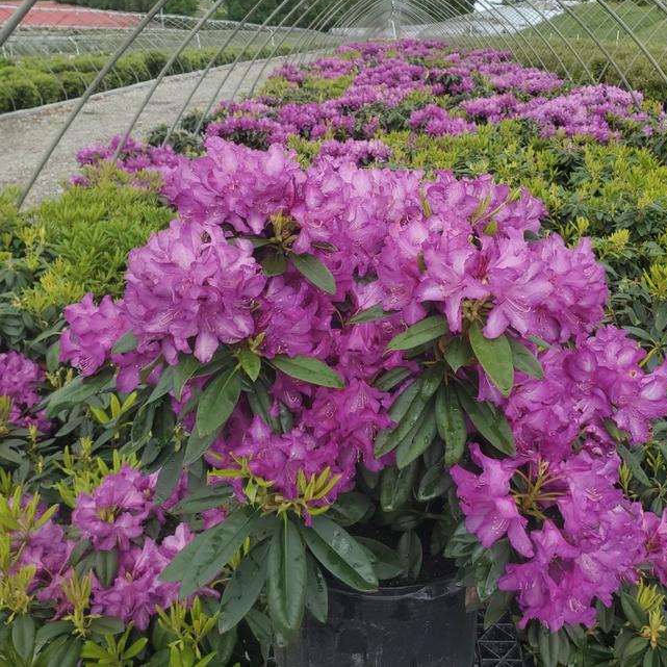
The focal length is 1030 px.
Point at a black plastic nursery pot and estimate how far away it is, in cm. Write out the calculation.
Location: (389, 629)
Edges: (277, 649), (475, 618)
Span in the image = sqrt((475 - 277)^2 + (649 - 618)^2) = 200 px
Real span: about 27.0 cm
Distance from the camera = focal length * real span / span in the image = 1030 * 27.0 / 200 = 139.1 cm
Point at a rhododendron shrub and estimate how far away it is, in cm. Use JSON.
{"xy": [353, 402], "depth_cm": 122.1}
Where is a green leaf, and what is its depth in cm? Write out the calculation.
Location: (286, 579)
Edges: (286, 639), (287, 518)
Span in the image = sqrt((287 - 286)^2 + (639 - 518)^2) = 121 px
Real span: about 13.5 cm
Distance from the camera = focal length * real span / span in the image = 1030 * 13.5 / 121 = 114.9 cm
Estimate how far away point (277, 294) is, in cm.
121.4
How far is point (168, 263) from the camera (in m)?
1.145
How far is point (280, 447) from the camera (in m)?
1.203
